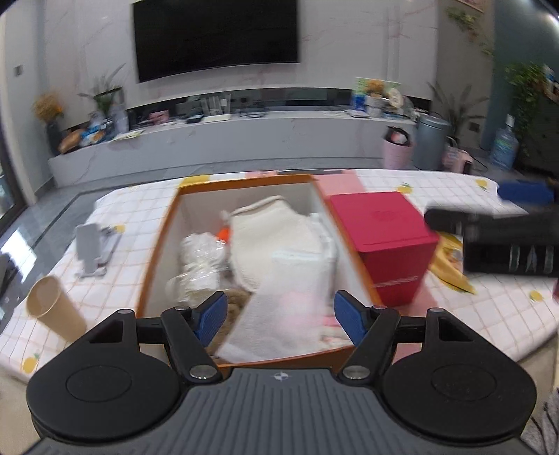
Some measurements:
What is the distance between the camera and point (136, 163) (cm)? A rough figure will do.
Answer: About 171cm.
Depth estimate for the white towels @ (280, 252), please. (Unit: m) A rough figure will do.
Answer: About 0.30m.
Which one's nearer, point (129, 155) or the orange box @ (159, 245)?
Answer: The orange box @ (159, 245).
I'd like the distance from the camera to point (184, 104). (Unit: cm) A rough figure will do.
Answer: About 172cm.
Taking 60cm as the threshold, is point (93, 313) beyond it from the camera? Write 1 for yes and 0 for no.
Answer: 0
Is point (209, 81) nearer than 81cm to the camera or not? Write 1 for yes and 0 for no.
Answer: 0
